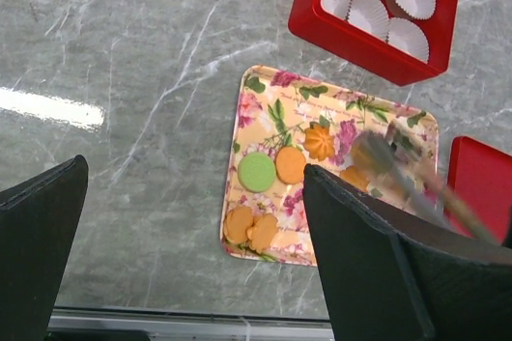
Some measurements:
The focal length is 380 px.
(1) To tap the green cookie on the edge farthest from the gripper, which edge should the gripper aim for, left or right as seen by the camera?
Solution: right
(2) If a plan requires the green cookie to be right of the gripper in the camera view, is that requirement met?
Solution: yes
